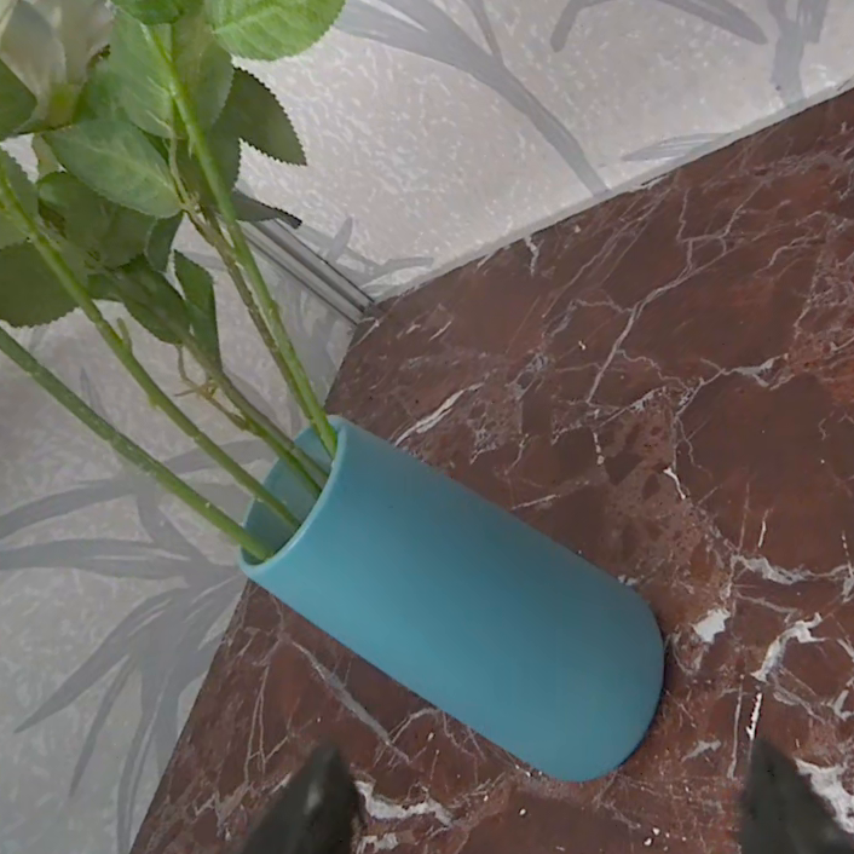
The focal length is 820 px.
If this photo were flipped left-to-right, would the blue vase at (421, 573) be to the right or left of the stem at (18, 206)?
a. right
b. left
b
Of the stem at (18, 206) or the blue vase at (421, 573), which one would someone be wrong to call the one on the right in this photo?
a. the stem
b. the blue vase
a
